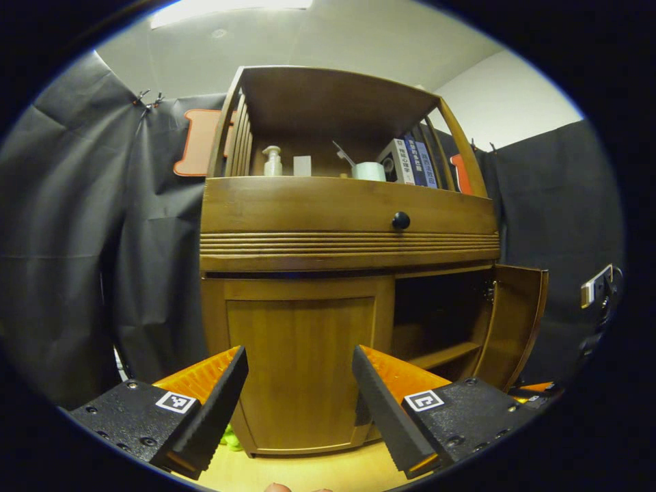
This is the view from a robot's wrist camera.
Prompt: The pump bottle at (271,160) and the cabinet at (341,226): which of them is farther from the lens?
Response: pump bottle

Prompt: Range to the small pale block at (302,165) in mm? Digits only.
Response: 572

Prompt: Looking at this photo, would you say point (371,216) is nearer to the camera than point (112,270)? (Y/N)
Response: Y

